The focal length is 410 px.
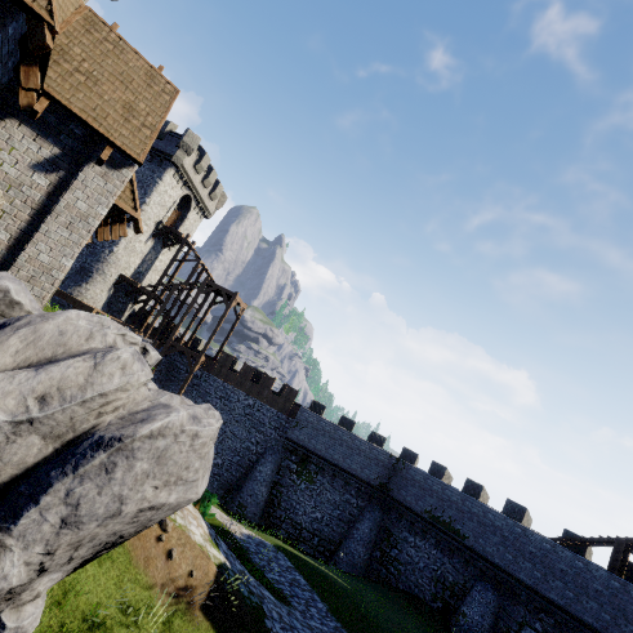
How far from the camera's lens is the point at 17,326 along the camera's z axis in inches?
218

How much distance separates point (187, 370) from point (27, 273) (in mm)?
25862

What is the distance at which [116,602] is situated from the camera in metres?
9.18

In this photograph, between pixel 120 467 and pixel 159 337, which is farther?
pixel 159 337

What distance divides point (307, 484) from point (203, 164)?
2885 cm

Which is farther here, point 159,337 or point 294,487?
point 159,337

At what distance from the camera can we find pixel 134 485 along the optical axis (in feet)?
18.8

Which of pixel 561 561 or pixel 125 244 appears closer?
pixel 561 561

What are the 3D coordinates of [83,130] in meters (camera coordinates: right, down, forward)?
(-5.62, -4.46, 9.32)

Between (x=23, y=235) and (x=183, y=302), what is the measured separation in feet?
90.9

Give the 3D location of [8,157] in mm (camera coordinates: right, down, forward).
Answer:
(-6836, -3516, 8522)

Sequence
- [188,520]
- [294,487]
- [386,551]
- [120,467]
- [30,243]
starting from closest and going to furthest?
[120,467] < [30,243] < [188,520] < [386,551] < [294,487]

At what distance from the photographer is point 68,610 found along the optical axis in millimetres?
8238

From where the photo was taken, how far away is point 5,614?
18.5 feet

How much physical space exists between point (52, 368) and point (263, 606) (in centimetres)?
1099

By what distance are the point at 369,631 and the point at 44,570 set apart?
16294 mm

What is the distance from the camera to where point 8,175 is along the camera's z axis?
28.1 feet

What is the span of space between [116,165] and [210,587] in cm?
1118

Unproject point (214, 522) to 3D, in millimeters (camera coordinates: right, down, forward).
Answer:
(-4832, 9561, 19540)

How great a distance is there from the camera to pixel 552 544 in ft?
76.8

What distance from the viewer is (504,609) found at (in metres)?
23.9

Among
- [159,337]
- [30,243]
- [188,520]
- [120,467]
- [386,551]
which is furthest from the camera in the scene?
[159,337]

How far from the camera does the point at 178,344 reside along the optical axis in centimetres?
3317
